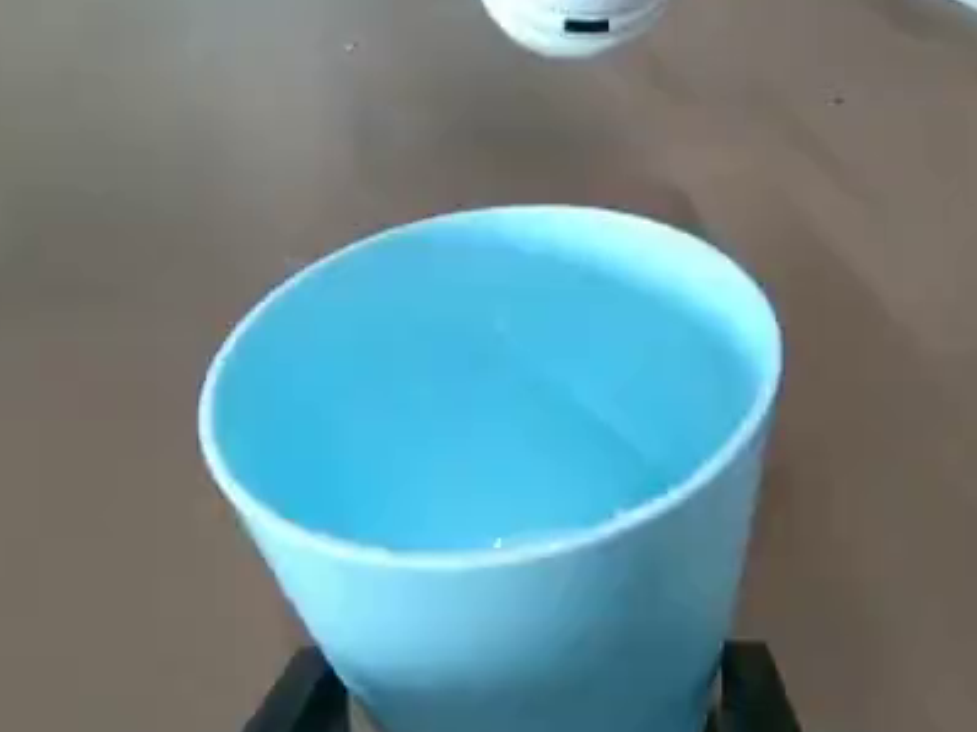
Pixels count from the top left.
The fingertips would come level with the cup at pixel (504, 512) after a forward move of 2.8 cm.
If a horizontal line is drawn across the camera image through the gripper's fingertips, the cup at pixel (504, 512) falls above it.
